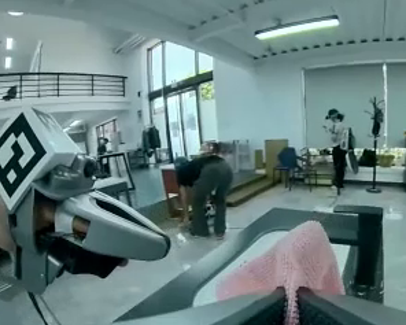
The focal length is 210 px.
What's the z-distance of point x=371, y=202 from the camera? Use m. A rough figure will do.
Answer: Approximately 2.3 metres
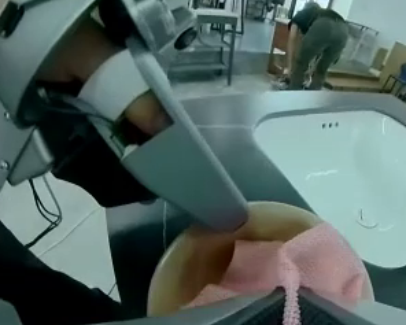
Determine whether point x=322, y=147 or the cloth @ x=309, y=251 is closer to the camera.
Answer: The cloth @ x=309, y=251
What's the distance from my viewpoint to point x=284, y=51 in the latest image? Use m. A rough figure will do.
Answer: Approximately 2.2 metres
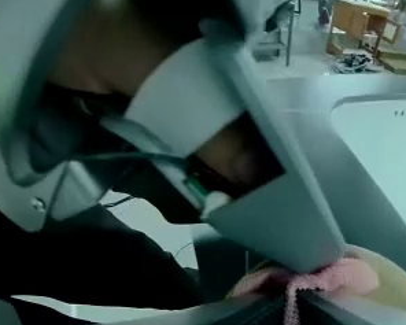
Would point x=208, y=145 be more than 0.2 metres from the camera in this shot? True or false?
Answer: False
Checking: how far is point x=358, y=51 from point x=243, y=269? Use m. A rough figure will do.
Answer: Approximately 2.8 metres
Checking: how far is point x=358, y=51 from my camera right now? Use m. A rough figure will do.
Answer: Approximately 1.8 metres
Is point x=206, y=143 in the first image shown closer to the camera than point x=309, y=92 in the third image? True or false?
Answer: False
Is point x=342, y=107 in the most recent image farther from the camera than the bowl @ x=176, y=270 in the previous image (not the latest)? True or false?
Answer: True
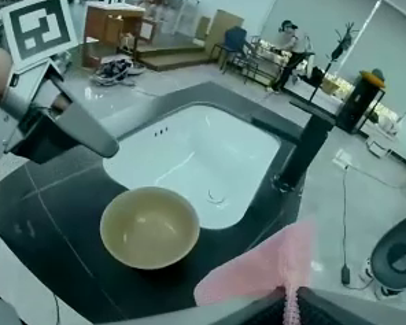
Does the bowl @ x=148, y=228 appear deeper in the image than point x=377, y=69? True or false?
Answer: False
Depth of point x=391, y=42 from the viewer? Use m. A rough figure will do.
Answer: Approximately 2.4 metres
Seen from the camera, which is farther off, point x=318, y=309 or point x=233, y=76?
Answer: Point x=233, y=76
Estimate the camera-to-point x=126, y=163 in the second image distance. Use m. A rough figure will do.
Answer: Approximately 0.1 metres
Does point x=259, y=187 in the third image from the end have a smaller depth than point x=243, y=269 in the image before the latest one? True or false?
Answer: False
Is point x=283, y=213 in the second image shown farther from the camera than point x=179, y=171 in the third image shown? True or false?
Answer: True
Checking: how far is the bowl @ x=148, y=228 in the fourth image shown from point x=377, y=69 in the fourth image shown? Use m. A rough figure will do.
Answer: Approximately 4.1 metres
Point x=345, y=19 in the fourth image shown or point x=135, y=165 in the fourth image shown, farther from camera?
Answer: Point x=345, y=19 in the fourth image shown
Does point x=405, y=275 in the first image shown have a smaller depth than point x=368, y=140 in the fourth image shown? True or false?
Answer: True
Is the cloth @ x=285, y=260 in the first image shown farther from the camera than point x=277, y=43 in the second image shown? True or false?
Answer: False
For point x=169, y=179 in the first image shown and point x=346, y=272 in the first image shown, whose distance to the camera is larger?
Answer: Point x=169, y=179 in the first image shown
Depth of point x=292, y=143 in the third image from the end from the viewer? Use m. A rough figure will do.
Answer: Approximately 0.4 metres
